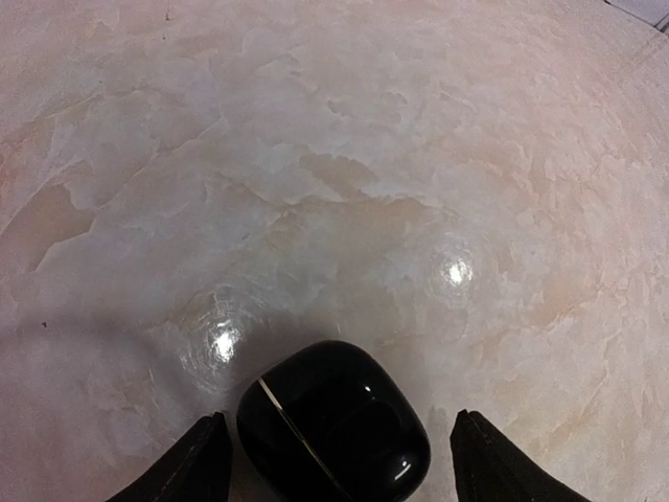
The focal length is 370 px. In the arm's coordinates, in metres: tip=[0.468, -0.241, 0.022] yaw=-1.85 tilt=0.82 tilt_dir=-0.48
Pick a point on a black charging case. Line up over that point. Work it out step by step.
Black charging case: pixel (330, 431)
Spot straight below the gripper: (340, 434)
Gap right in the image ≈ -0.004 m
Gap up in the image ≈ 0.003 m
Image right, in the arm's axes = (cos(yaw), sin(yaw)) = (cos(-1.85), sin(-1.85)) = (-0.276, -0.961)
Image up, in the arm's axes = (-sin(yaw), cos(yaw)) = (0.961, -0.276)
Move = gap right × image right + gap up × image up = -0.004 × (-0.276, -0.961) + 0.003 × (0.961, -0.276) = (0.004, 0.003) m
New position = tip + move = (0.468, -0.241) + (0.004, 0.003) = (0.472, -0.238) m
Distance to move = √(0.004² + 0.003²) = 0.005 m
Lined up to begin with (within 0.02 m)? 0.005 < 0.02, so yes
